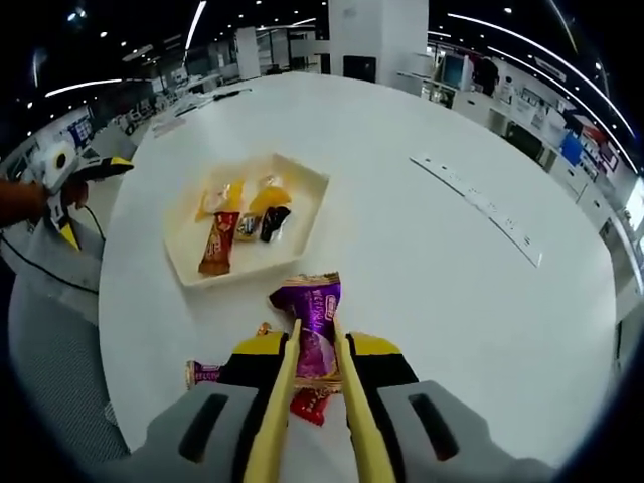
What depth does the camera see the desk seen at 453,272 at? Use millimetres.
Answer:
202 millimetres
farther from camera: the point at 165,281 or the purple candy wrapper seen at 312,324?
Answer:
The point at 165,281
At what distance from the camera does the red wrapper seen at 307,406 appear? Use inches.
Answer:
4.9 inches
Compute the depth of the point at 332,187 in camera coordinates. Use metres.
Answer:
0.294 metres
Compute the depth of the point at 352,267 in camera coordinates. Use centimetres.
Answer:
21.3 centimetres
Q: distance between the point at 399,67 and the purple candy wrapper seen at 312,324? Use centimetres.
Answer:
315.1 centimetres
